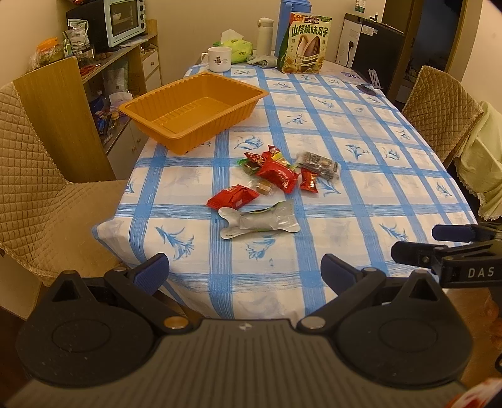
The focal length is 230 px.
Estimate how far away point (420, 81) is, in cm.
86.0
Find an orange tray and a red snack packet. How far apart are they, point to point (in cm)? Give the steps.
Orange tray: pixel (189, 111), depth ≈ 54.0 cm
Red snack packet: pixel (234, 197), depth ≈ 33.8 cm
Offset in the image plane ≈ 24.7 cm
Depth offset = 54.0 - 33.8 = 20.2 cm
Straight-line distance = √(offset in the image plane² + depth offset²) = √(24.7² + 20.2²) = 31.9 cm
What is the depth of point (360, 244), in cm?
32.5
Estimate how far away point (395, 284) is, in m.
0.075
